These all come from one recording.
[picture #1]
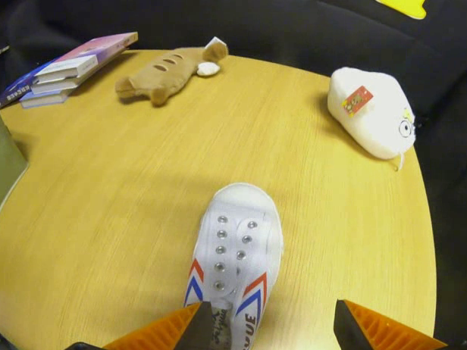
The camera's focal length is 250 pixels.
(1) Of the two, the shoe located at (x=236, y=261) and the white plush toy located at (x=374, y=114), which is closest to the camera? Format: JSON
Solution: {"answer": "shoe"}
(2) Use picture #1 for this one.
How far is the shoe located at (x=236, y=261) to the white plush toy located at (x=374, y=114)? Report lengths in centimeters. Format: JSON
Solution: {"answer_cm": 29.1}
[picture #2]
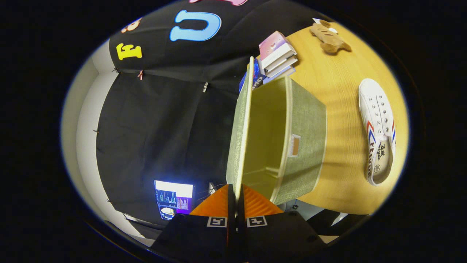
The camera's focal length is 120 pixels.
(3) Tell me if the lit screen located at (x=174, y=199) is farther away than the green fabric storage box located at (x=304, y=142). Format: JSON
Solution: {"answer": true}
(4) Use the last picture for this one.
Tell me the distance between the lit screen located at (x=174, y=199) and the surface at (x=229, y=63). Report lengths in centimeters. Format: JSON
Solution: {"answer_cm": 138.3}
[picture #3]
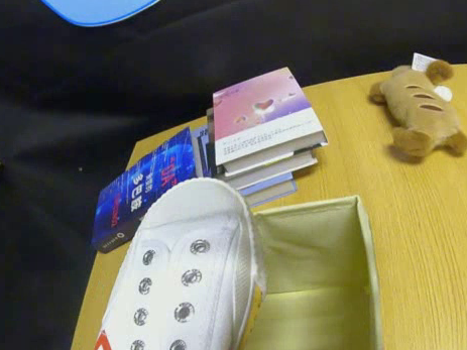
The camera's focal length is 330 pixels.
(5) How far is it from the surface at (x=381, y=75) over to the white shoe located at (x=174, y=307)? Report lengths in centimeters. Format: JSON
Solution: {"answer_cm": 71.0}
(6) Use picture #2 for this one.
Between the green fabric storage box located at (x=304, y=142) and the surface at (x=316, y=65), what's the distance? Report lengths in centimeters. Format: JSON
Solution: {"answer_cm": 33.0}
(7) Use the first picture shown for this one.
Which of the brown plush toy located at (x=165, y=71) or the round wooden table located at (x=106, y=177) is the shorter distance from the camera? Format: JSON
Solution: {"answer": "round wooden table"}
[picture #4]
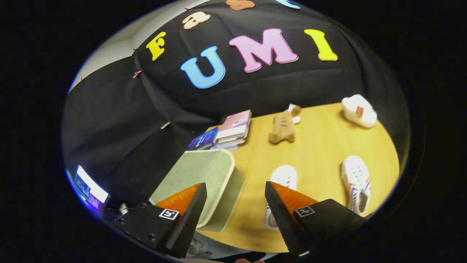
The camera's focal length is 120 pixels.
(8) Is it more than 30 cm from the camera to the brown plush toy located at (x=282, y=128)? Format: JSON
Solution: {"answer": true}
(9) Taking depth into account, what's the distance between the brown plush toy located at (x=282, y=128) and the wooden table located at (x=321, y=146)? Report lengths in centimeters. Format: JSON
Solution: {"answer_cm": 19.1}
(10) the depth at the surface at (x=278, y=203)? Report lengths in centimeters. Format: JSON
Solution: {"answer_cm": 9.2}
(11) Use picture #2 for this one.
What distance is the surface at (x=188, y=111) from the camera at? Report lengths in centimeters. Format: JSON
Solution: {"answer_cm": 95.8}
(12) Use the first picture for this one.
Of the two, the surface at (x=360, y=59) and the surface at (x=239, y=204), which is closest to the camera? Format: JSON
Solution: {"answer": "surface at (x=239, y=204)"}
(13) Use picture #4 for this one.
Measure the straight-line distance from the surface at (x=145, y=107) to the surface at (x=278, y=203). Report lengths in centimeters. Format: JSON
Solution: {"answer_cm": 125.2}
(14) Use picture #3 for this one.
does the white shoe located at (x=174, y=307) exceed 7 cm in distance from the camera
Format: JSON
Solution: {"answer": true}
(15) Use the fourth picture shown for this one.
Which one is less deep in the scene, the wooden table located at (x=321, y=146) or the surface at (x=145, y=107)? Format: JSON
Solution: {"answer": "wooden table located at (x=321, y=146)"}
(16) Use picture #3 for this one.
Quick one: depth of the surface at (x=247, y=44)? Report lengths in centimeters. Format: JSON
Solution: {"answer_cm": 69.8}
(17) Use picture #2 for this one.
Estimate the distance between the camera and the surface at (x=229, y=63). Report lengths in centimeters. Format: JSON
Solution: {"answer_cm": 81.3}
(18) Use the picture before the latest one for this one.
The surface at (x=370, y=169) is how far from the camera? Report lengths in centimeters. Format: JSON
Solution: {"answer_cm": 47.4}
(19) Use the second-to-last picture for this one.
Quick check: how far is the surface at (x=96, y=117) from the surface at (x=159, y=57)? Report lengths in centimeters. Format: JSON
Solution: {"answer_cm": 27.9}
